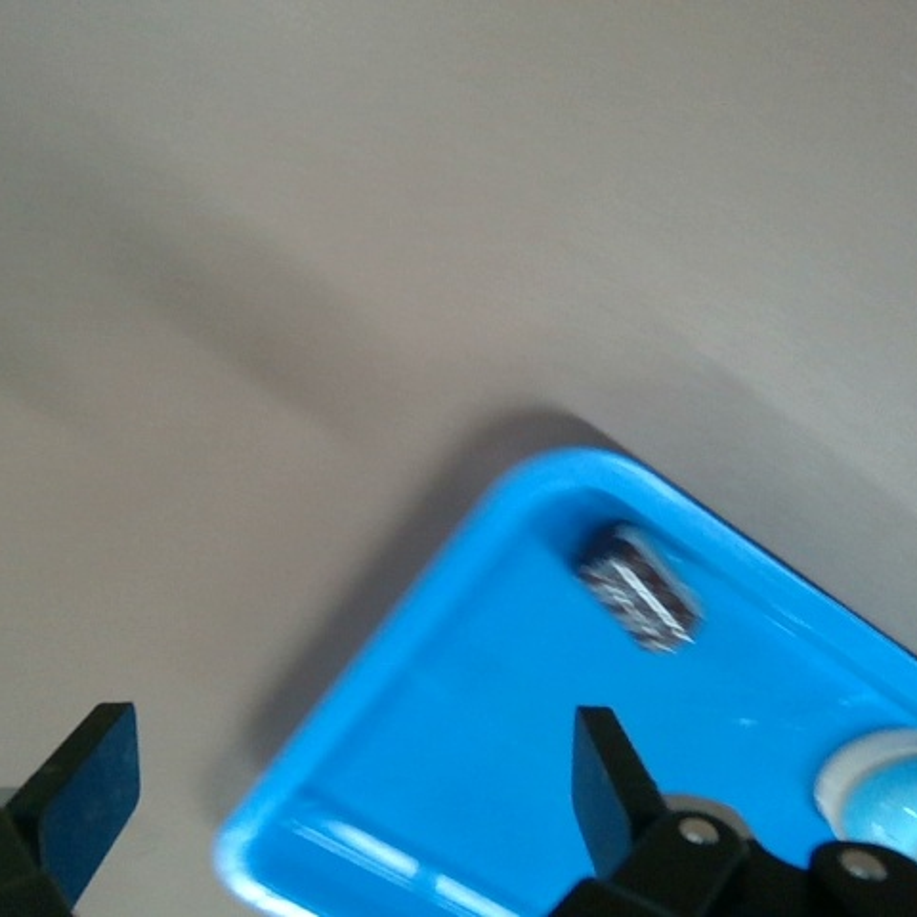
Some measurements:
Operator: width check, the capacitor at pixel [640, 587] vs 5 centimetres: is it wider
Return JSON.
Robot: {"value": false}
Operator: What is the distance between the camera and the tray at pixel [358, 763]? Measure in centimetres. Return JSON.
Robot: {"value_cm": 33.4}
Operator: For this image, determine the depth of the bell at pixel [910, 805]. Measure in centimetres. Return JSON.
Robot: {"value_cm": 29.7}
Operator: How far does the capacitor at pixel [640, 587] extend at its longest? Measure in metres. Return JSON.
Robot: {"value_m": 0.049}
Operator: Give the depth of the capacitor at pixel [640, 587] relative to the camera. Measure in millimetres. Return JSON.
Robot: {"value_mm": 270}
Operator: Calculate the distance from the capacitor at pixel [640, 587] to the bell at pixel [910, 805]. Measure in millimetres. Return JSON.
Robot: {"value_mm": 153}
